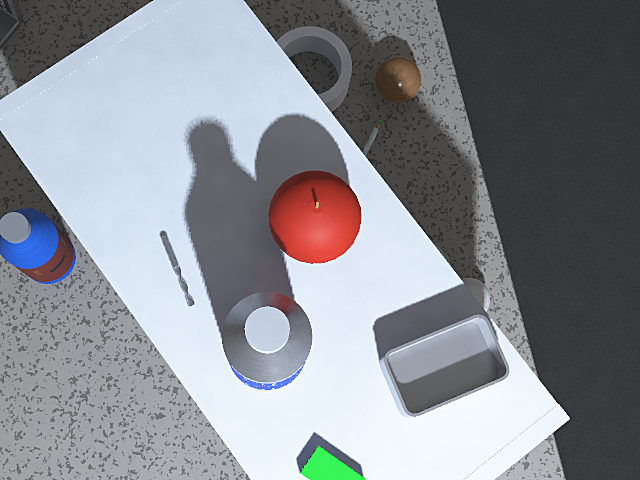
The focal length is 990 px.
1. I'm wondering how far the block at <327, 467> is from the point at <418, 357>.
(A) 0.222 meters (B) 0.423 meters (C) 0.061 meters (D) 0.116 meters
D
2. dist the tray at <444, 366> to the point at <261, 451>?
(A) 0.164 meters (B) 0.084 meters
A
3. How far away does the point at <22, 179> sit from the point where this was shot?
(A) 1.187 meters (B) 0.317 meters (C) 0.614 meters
A
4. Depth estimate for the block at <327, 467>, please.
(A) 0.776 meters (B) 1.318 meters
A
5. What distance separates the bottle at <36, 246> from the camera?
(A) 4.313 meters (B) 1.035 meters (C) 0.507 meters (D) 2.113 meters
B
